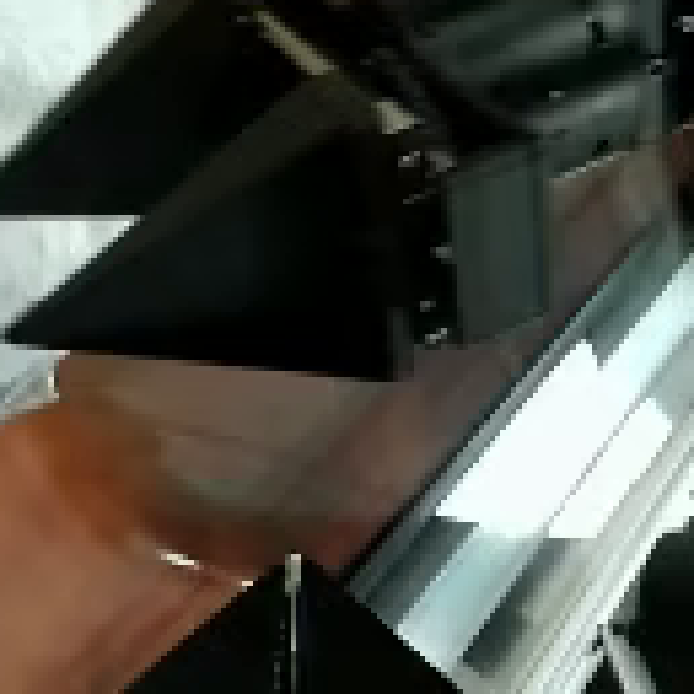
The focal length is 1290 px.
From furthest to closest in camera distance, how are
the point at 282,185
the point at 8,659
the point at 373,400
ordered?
the point at 373,400
the point at 8,659
the point at 282,185

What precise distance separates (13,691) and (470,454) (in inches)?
11.60

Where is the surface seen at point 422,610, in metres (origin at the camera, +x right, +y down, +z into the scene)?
(0.035, 0.124, 0.603)

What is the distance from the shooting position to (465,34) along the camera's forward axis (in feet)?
0.917

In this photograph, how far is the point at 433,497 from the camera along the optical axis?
25.20 inches

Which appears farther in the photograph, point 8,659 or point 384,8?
point 8,659

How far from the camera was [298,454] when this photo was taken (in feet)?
1.862

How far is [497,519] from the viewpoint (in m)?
0.659

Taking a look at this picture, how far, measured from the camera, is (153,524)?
0.500m

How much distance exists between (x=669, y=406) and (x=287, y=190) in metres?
0.610

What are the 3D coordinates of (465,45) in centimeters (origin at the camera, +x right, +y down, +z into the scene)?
(2.5, -6.4, 27.8)

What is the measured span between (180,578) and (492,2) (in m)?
0.296

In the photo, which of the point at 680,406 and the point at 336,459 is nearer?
the point at 336,459

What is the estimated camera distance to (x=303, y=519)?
1.865 ft

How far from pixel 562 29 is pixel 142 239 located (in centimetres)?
10.4

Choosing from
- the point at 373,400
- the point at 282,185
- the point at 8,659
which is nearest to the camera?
the point at 282,185

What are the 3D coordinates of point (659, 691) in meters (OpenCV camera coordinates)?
(0.175, 0.194, 0.726)

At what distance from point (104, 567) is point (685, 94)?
28.2cm

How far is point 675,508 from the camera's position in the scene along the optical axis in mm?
768

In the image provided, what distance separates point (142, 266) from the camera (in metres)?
0.249

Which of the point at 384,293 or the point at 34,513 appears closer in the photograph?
the point at 384,293

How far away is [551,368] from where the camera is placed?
28.66 inches

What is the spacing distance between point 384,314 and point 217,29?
85 millimetres
